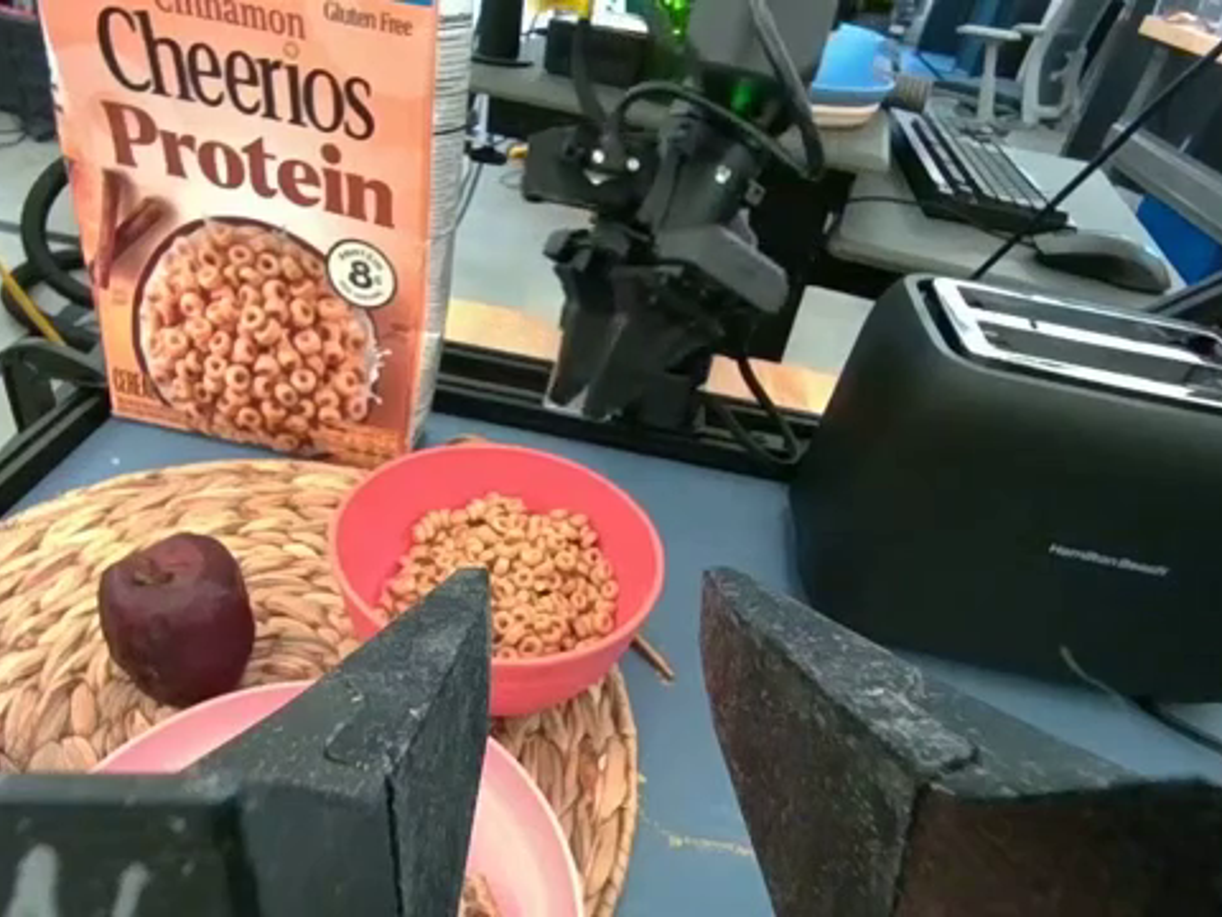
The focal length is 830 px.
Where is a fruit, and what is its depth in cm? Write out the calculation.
Position in the image: (174, 599)
Edge pixels: (152, 545), (204, 699)
Size in pixels = √((204 - 152)² + (699 - 545)²) = 163 px
Physical size ≈ 6.8 cm
Distance = focal length × physical size / size in pixels = 830 × 6.8 / 163 = 34.6 cm
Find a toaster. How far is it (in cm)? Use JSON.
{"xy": [1067, 485], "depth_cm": 37.7}
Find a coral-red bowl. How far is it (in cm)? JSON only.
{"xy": [434, 480], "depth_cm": 42.4}
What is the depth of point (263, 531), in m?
0.460
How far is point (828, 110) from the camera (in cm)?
81.5
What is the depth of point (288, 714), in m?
0.066
